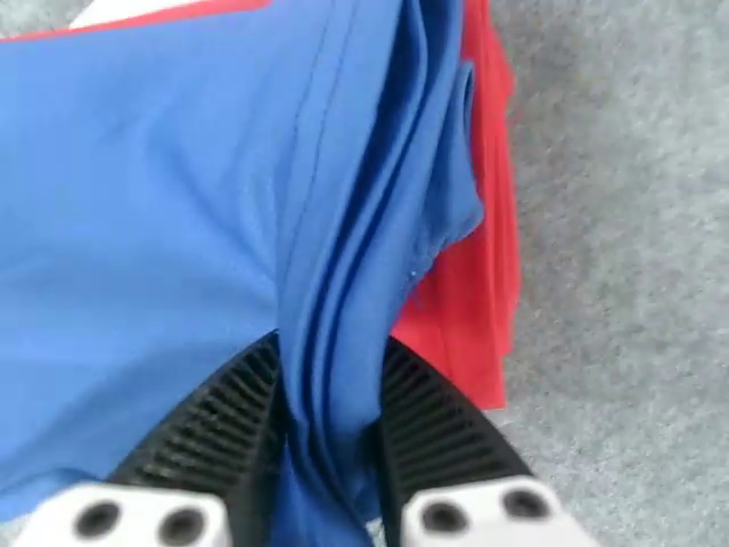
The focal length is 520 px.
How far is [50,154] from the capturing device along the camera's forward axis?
6.48 inches

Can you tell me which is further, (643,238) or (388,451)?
(643,238)

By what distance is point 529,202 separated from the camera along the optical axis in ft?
0.674

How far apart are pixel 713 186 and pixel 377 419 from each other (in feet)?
0.589

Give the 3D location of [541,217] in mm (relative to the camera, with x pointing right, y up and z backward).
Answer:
(73, 20, -206)

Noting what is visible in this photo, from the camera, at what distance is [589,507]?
0.231m

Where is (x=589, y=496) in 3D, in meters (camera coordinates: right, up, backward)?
(0.102, -0.101, -0.230)

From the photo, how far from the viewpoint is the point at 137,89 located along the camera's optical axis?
0.163 metres

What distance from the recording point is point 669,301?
8.35 inches

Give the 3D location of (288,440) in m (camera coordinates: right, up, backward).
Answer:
(-0.015, -0.037, -0.110)

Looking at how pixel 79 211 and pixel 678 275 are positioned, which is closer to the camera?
pixel 79 211

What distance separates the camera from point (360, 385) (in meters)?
0.105

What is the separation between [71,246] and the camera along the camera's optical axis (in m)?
0.167

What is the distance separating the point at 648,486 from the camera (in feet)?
0.750

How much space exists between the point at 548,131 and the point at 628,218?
4.7cm

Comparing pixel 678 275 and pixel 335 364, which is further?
pixel 678 275

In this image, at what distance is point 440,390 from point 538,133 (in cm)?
13.2

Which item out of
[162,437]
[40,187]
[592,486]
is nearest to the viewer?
[162,437]

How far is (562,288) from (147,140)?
165 millimetres

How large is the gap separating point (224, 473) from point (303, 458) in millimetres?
26

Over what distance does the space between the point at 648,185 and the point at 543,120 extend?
0.049 metres

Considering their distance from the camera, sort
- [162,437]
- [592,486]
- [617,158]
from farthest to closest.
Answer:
[592,486]
[617,158]
[162,437]

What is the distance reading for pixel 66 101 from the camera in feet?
0.534
